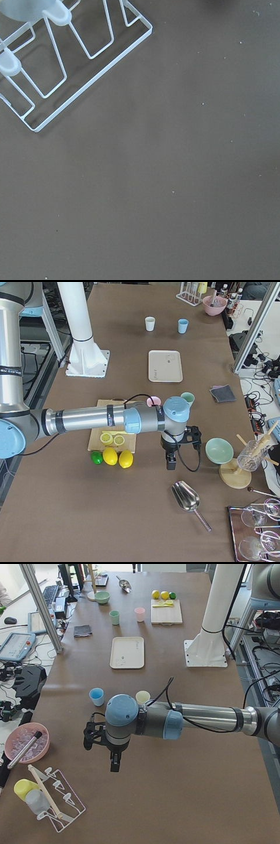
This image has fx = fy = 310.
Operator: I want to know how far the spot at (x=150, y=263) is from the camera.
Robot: 16.0 in
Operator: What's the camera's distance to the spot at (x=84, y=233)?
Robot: 16.1 in
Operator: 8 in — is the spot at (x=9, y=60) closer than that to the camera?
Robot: no
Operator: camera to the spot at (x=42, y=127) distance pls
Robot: 16.8 in
